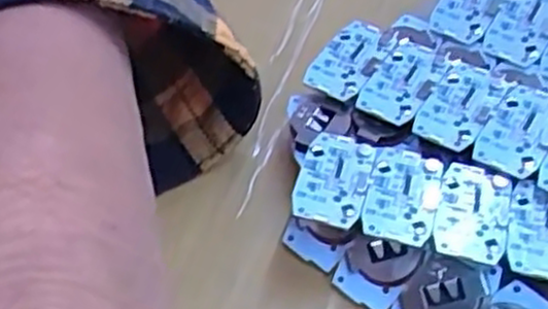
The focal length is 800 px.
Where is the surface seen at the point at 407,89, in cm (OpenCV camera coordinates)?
(3.8, -1.9, 22.9)

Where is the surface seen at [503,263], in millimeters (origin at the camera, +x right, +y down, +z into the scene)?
(56, 27, 196)

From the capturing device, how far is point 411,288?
8.00 inches

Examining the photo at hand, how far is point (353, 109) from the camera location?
232mm

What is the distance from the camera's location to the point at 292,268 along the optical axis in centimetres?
22.0

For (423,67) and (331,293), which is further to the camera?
(423,67)

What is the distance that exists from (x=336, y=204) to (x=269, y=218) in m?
0.030

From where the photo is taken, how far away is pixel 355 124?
9.05 inches

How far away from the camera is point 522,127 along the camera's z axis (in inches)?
8.56

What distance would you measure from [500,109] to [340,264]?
62mm

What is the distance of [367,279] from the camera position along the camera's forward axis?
8.19 inches

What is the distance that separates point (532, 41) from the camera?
9.37 inches

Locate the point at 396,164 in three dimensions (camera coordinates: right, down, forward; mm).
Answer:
(32, 3, 213)

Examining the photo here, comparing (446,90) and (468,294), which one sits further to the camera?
(446,90)

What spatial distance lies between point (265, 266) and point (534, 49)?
0.333 ft

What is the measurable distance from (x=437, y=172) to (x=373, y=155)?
0.057 feet

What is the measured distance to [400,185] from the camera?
0.684 feet

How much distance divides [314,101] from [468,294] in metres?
0.072

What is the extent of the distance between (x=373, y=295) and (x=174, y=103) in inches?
3.43

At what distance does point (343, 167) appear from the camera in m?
0.212

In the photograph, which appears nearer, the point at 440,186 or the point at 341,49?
the point at 440,186
